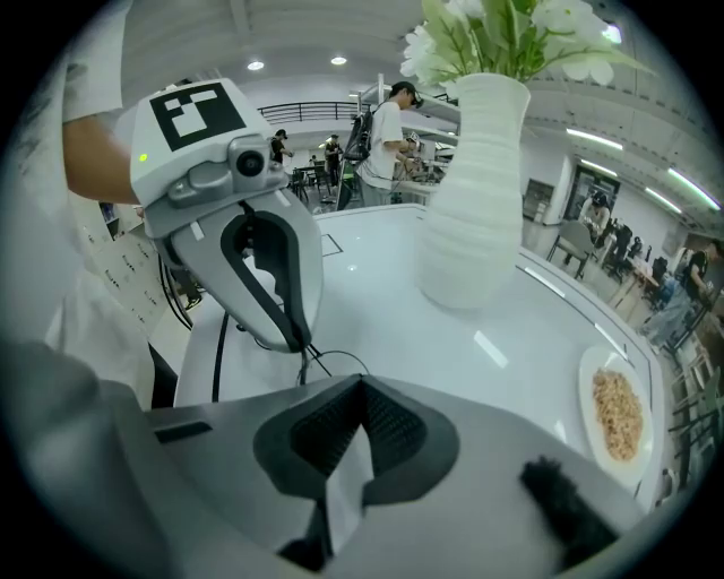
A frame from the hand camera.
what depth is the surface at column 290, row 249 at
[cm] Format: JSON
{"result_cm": 10.5}

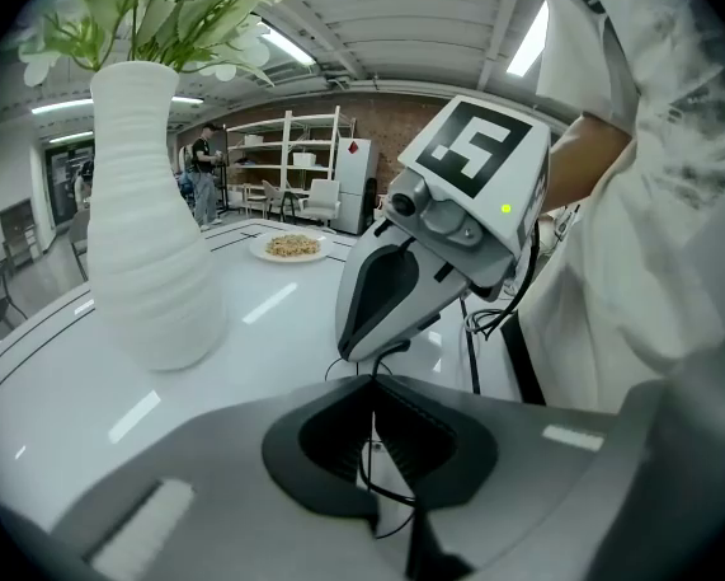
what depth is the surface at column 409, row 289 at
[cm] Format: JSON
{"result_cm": 12.4}

